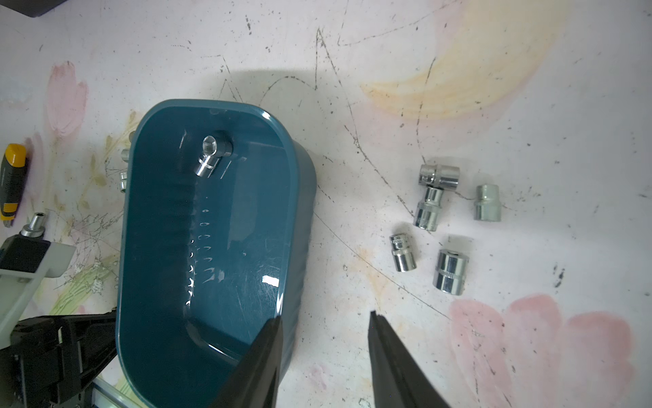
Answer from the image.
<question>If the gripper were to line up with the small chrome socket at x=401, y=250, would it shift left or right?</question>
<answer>Right</answer>
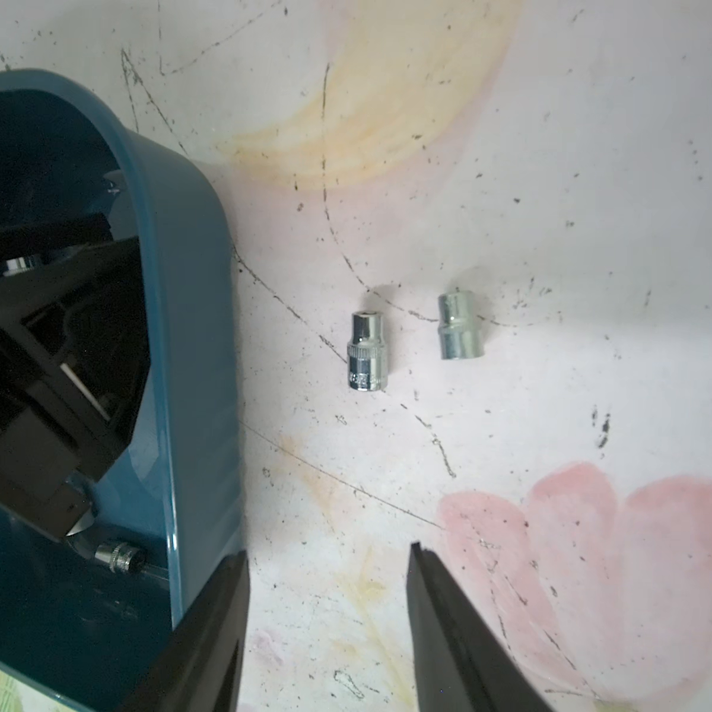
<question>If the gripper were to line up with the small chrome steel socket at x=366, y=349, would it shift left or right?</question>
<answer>Right</answer>
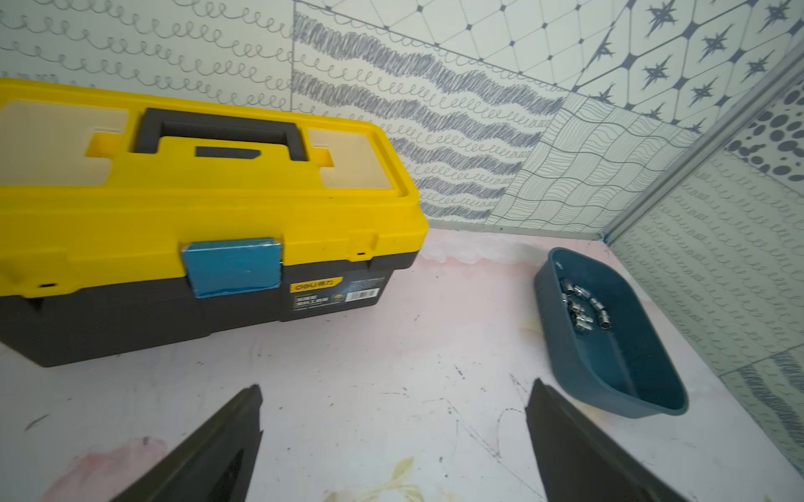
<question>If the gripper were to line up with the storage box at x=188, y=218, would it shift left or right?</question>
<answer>Left</answer>
